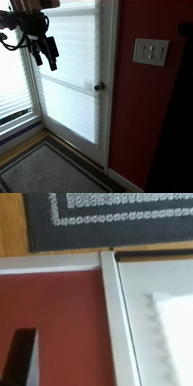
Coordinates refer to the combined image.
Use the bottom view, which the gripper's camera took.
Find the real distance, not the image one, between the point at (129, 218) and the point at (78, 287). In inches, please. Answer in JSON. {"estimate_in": 10.3}
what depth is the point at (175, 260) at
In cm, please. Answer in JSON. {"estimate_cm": 138.4}
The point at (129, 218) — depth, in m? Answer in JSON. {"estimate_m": 1.348}
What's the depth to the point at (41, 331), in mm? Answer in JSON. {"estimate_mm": 1066}
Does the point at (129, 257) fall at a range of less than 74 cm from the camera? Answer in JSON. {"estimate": false}
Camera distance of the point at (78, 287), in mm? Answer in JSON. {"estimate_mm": 1255}
